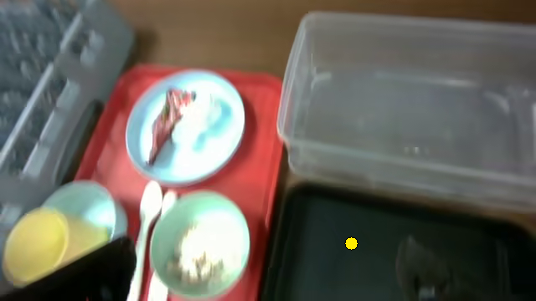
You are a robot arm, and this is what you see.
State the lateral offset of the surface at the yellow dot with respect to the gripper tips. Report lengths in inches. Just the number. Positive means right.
4.1
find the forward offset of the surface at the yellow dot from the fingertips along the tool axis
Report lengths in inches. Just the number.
7.2
